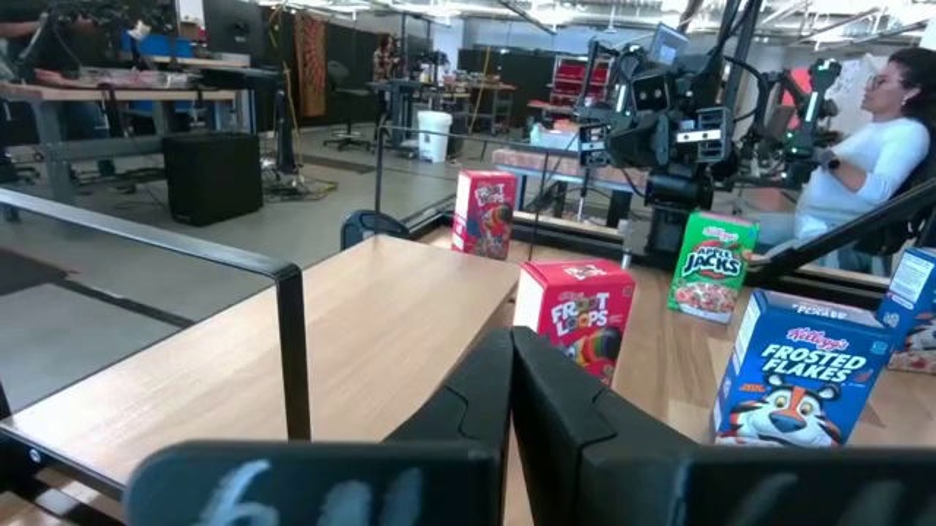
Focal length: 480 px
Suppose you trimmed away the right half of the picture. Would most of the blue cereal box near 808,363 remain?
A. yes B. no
B.
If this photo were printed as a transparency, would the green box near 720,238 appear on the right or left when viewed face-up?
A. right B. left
A.
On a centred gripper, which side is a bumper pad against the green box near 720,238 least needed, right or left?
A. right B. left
B.
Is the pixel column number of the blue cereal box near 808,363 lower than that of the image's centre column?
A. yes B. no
B.
